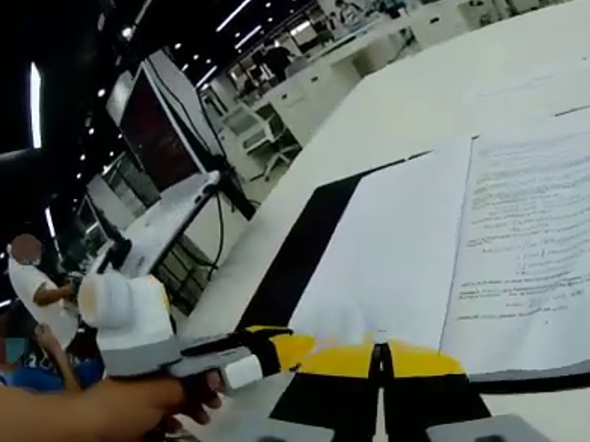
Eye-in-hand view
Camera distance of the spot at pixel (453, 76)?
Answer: 57.2 centimetres
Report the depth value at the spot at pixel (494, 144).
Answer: 30.6 centimetres
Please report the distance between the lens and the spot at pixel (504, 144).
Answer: 29.2 centimetres
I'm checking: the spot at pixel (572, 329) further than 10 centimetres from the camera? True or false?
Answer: true
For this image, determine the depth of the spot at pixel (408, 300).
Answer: 24.7 centimetres
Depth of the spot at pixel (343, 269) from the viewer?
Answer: 34.7 centimetres
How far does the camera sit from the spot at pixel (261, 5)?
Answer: 518.4 centimetres
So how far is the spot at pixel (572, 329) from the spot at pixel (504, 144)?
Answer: 23.8 centimetres
